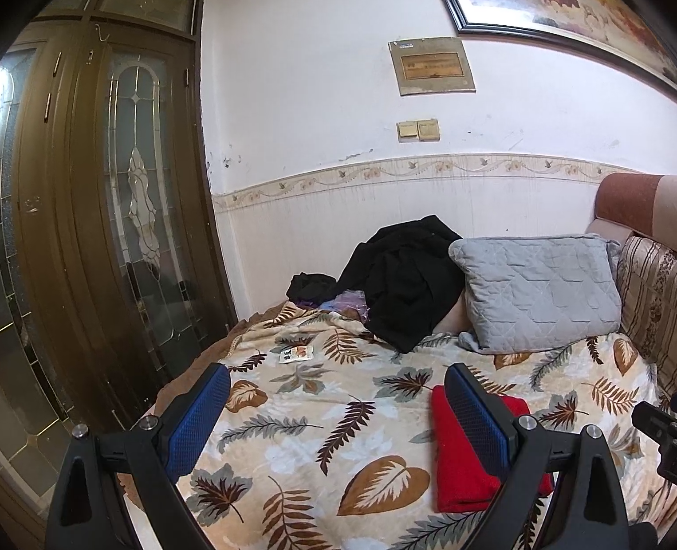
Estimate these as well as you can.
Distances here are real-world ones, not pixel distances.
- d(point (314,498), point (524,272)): 30.2 inches
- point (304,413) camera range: 21.4 inches
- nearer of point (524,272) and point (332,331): Point (524,272)
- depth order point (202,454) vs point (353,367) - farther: Point (353,367)
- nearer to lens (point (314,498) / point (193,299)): Point (314,498)
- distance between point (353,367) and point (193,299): 35.1 inches
